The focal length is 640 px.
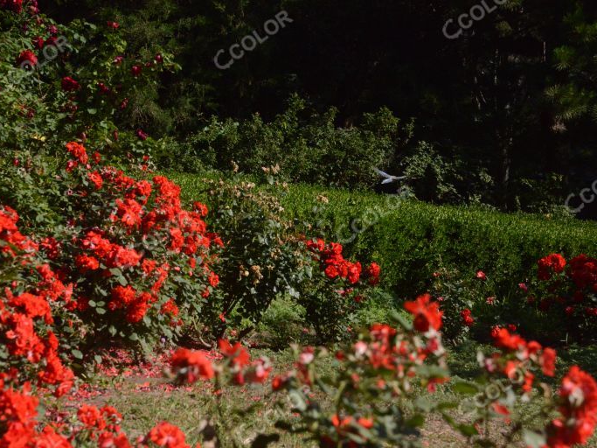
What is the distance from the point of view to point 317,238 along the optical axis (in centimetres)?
577

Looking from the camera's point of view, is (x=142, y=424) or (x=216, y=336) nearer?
(x=142, y=424)

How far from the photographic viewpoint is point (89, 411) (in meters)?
2.29

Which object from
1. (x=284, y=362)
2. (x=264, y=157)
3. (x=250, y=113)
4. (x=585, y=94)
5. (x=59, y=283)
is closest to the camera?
(x=59, y=283)

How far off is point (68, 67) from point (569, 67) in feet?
26.4

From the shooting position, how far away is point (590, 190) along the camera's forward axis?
582 inches

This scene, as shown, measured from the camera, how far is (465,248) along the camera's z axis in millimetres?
7972

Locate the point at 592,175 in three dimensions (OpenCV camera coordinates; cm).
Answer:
(714, -118, 1558)

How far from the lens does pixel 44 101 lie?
5154 mm

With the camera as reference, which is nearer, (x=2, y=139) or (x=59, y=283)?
(x=59, y=283)

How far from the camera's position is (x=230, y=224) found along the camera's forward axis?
5199 millimetres

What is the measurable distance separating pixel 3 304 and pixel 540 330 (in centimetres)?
578

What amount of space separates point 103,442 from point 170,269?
228 cm

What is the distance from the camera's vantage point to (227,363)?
177cm

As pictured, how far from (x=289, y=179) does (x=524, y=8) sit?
6.71m

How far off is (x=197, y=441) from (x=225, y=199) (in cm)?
253

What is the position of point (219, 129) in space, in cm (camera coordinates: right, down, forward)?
(-182, -219, 1466)

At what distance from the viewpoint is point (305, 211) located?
7.38m

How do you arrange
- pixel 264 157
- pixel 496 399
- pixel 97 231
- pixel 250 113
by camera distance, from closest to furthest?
1. pixel 496 399
2. pixel 97 231
3. pixel 264 157
4. pixel 250 113

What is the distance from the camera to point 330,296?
219 inches

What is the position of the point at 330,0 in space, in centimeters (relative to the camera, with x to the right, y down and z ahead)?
(87, -600, 1712)

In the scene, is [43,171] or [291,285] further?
[291,285]

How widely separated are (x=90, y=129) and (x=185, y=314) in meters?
1.71
